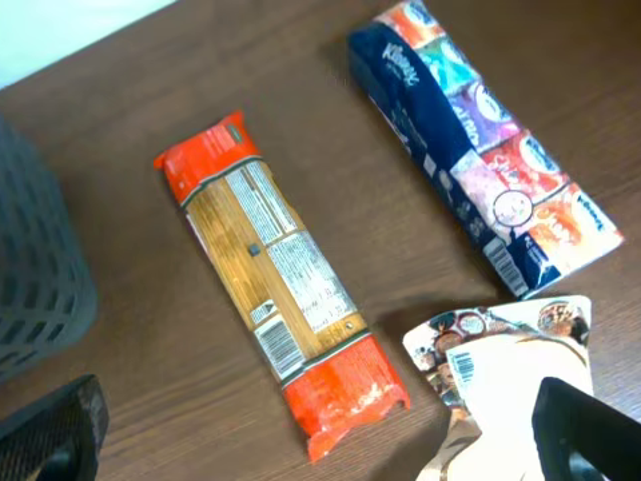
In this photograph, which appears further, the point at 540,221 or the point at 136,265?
the point at 136,265

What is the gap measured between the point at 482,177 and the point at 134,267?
0.32 metres

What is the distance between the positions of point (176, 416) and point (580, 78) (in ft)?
1.55

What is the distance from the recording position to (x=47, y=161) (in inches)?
17.88

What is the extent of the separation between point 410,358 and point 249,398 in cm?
13.8

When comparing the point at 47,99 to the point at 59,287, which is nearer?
the point at 59,287

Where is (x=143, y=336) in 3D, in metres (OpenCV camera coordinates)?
(-0.158, 0.085, 0.387)

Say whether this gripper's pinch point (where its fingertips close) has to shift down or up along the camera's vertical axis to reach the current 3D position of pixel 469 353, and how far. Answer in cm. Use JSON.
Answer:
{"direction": "down", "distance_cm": 4.6}

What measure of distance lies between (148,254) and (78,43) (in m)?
0.27

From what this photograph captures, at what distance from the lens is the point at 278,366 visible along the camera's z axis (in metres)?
0.34

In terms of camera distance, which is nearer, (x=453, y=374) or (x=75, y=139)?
(x=453, y=374)

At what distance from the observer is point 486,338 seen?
31.1cm

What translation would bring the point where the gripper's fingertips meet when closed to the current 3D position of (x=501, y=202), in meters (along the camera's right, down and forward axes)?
(0.132, -0.062, 0.221)

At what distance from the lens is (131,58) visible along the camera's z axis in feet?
1.57

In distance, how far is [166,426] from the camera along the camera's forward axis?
36.2 cm

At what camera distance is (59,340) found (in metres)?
0.36

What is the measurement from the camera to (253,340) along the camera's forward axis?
1.224ft

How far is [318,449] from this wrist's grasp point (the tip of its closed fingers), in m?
0.26

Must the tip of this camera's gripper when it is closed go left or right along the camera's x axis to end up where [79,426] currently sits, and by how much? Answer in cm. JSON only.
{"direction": "left", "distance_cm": 4.7}

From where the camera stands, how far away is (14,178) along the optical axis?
0.34m

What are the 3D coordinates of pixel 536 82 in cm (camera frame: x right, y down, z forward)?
(20.4, -14.9, 40.6)

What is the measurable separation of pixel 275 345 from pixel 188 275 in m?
0.11

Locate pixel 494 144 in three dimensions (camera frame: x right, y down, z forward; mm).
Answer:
(132, -72, 326)

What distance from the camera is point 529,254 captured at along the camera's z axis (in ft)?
1.00

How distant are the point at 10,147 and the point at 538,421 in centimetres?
42.1

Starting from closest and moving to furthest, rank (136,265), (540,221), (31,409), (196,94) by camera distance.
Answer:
(31,409) → (540,221) → (136,265) → (196,94)

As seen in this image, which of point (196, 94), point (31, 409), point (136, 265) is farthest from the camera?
point (196, 94)
